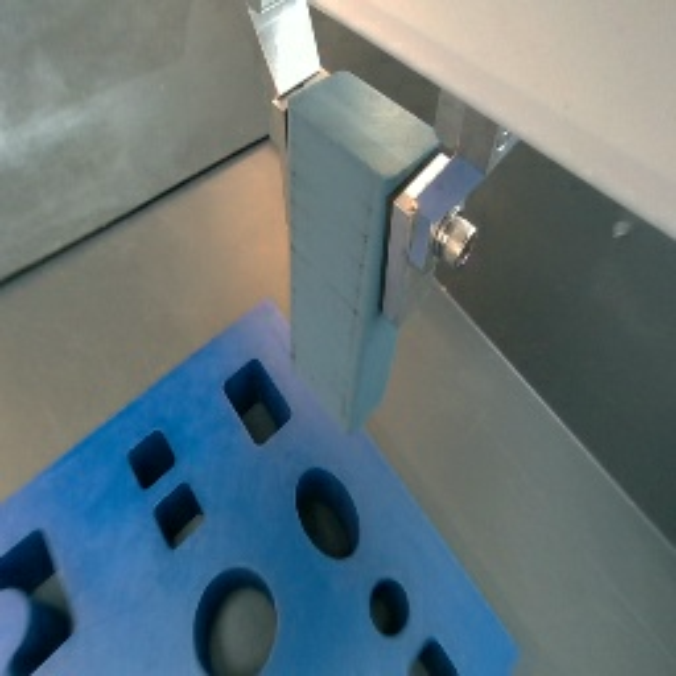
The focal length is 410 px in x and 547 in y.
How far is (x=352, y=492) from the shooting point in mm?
247

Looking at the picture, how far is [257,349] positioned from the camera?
0.933 ft

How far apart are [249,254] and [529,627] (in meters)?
0.311

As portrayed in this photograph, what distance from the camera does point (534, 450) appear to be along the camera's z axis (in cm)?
32.4

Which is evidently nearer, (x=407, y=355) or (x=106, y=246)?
(x=407, y=355)

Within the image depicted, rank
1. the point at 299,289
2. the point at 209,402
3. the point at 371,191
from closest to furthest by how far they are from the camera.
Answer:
the point at 371,191 → the point at 299,289 → the point at 209,402

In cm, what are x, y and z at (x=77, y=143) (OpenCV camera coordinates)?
(-22.5, -12.9, 36.3)

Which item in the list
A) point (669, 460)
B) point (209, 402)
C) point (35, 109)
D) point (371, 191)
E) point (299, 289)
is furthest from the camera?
point (35, 109)

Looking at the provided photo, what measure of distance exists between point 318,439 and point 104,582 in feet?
0.425

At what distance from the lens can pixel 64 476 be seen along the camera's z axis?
23.7cm

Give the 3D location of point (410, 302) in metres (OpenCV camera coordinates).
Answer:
(0.025, -0.008, 0.126)

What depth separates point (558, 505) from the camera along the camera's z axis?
30.6cm

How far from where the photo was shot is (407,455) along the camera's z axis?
31.3 centimetres

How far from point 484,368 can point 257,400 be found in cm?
19.3

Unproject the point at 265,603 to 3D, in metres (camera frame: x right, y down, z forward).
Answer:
(-0.041, 0.125, 0.256)

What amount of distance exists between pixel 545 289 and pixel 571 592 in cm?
16.5

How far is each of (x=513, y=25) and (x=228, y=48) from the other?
0.421 meters

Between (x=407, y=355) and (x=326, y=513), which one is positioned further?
(x=407, y=355)

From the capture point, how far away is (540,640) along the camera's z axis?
266 millimetres

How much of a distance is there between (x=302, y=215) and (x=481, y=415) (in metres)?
0.254

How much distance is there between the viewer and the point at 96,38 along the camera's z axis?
1.193 feet

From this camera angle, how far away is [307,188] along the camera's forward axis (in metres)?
0.123
